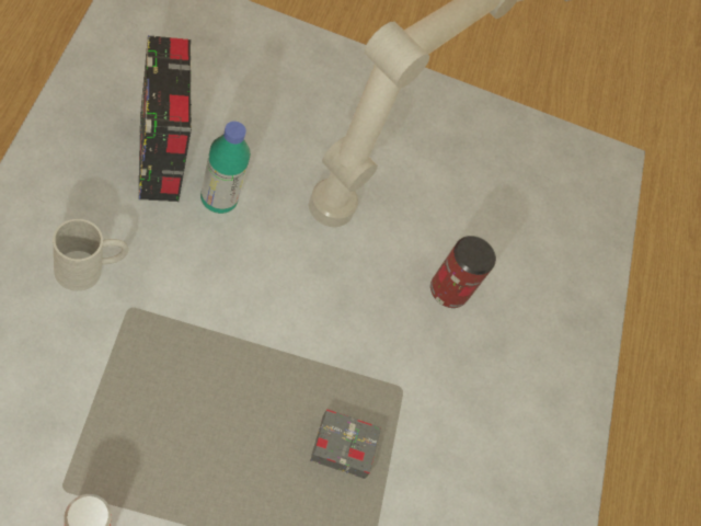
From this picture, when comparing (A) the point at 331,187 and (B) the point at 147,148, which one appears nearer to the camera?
(B) the point at 147,148

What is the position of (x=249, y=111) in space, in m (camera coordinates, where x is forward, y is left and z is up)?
(1.626, 0.167, 0.250)

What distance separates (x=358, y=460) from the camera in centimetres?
135.3

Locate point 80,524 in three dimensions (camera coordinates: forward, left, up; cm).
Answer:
(112.6, 30.9, -29.9)

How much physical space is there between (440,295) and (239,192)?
346 millimetres

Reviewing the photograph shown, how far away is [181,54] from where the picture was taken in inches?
55.31

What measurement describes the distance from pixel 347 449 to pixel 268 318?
23.3 centimetres

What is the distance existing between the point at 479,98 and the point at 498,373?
529 millimetres

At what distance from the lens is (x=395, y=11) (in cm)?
267.6

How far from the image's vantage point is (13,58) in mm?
2308

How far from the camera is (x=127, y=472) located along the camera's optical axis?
1300 millimetres

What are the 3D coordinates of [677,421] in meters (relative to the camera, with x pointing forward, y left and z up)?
(2.276, -0.755, -0.366)

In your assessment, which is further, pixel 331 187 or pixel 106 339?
pixel 331 187

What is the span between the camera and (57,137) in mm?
1515

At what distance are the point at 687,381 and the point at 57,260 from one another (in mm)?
1579

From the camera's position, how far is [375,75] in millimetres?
1273

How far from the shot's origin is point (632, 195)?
5.708ft

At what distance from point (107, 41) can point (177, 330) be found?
531mm

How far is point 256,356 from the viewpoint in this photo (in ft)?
4.665

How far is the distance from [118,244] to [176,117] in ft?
0.637
